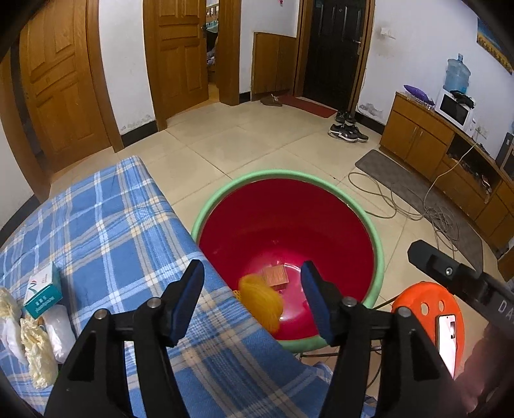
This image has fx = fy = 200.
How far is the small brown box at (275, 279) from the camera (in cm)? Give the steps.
Real size ~ 5.3 cm
Edges: (272, 266), (278, 290)
Size in pixels = sqrt((278 - 272)**2 + (290 - 266)**2) = 25 px
Depth = focal length * real size / size in pixels = 200 * 5.3 / 25 = 42.4 cm
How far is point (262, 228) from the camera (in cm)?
36.3
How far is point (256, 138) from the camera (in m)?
1.462
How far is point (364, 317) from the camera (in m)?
0.062
